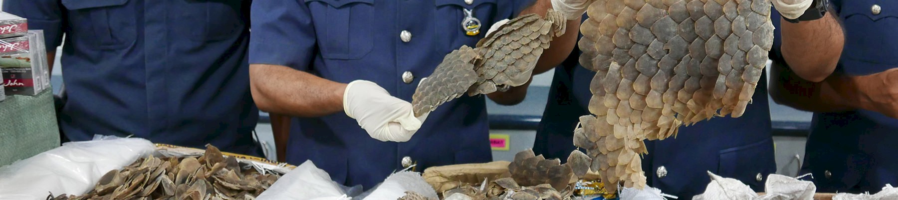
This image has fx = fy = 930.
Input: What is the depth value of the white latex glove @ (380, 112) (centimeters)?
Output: Close to 160.8 centimeters.
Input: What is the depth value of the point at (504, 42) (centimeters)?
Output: Close to 149.7 centimeters.
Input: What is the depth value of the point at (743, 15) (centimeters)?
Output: Close to 127.2 centimeters.
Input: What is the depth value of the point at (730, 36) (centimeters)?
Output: Close to 128.1 centimeters.
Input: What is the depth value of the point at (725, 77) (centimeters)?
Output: Close to 129.8 centimeters.
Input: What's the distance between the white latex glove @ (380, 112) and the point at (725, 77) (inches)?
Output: ~23.4 inches
